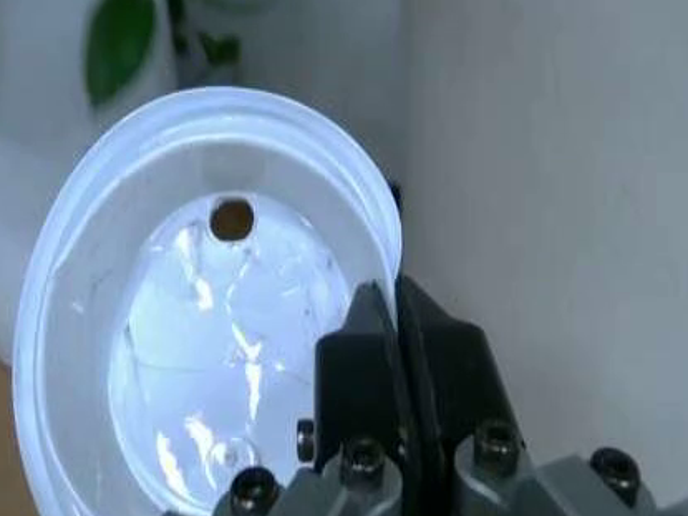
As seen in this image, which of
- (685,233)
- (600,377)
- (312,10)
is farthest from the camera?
(312,10)

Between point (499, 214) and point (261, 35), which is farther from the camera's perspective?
point (261, 35)

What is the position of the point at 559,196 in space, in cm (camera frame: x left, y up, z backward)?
(-11.4, 2.4, -28.8)

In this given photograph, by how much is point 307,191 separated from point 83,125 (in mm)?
572

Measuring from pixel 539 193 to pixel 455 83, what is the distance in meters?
0.08

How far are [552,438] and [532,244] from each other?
0.10 metres

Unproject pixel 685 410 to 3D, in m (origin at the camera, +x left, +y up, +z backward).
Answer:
(-0.186, -0.062, -0.289)

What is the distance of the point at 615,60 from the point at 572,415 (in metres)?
0.16

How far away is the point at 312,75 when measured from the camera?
3.205ft

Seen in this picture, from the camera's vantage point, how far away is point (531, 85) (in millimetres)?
283

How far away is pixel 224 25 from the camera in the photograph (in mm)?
1018

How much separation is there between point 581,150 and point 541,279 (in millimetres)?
62

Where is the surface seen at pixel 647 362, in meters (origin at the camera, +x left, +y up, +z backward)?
(-0.164, -0.042, -0.288)

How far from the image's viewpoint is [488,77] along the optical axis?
0.31 m

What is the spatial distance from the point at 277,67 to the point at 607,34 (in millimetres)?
811

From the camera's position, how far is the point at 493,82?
0.30 m

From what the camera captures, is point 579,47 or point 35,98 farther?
point 35,98

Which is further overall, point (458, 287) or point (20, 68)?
point (20, 68)

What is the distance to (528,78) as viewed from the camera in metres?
0.28

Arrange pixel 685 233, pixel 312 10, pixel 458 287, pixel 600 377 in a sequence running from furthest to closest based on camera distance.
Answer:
pixel 312 10 > pixel 458 287 > pixel 600 377 > pixel 685 233

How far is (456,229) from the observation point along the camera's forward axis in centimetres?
36.0

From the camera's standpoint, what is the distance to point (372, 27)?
0.89 m

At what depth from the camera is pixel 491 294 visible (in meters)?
0.34
